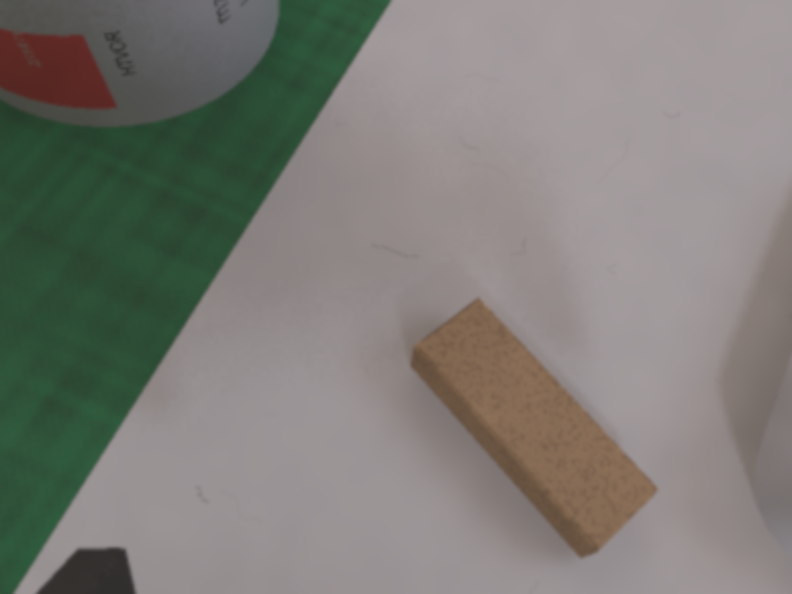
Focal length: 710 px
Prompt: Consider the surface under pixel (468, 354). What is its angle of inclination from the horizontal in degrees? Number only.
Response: 0

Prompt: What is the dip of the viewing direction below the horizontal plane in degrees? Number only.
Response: 64

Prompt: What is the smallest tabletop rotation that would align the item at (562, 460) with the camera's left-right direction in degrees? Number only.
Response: 51

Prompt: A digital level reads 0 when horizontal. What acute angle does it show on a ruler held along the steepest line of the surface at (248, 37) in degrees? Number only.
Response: 89

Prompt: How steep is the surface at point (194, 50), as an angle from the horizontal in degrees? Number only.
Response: 89

